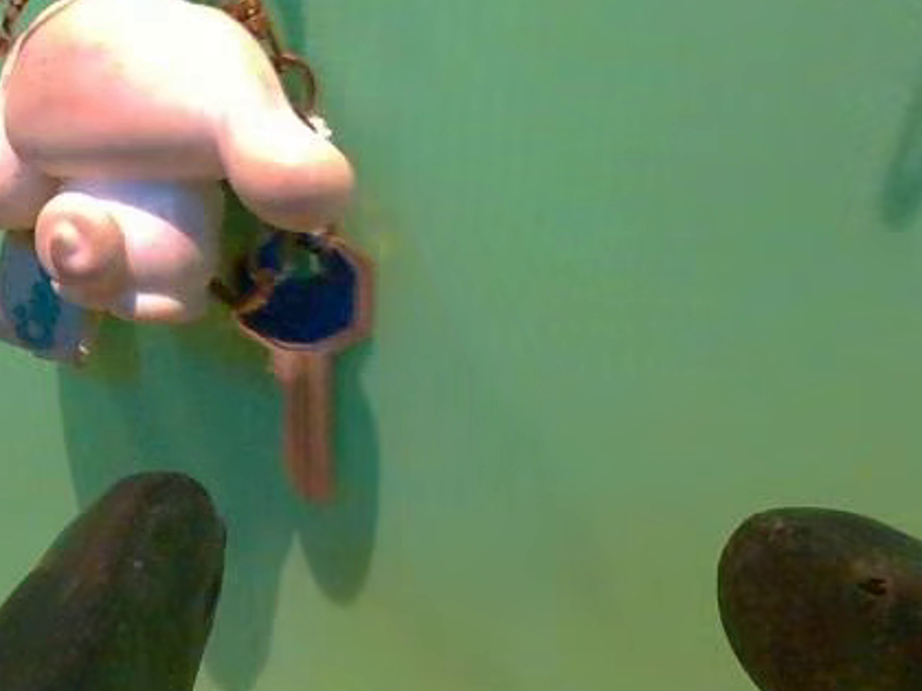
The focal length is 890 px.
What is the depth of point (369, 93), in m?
0.13
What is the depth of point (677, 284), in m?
0.12
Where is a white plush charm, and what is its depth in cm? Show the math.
Pixel: (139, 95)
Edges: (52, 280), (252, 38)
Apparent size = √((252 - 52)² + (280 - 38)²) = 314 px
Actual size ≈ 4.2 cm
Distance = focal length × actual size / apparent size = 890 × 4.2 / 314 = 11.9 cm
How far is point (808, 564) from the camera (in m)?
0.09
